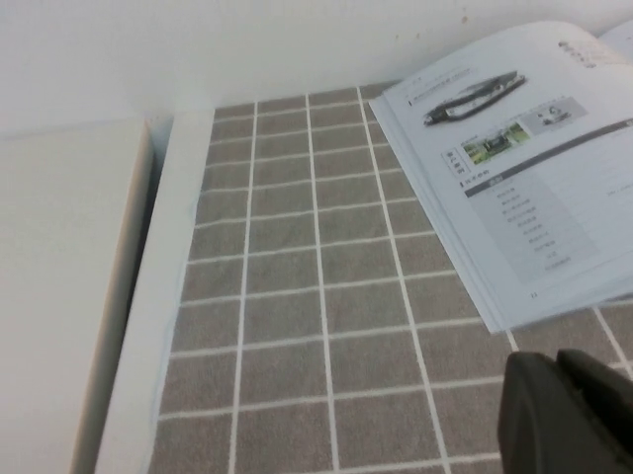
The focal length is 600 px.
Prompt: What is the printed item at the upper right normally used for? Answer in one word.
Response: Reading

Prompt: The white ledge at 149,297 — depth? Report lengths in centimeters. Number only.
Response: 38.8

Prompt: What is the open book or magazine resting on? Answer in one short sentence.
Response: It is resting on the grey tiles.

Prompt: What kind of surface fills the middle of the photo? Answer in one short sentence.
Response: It is a surface of grey tiles with pale grout lines.

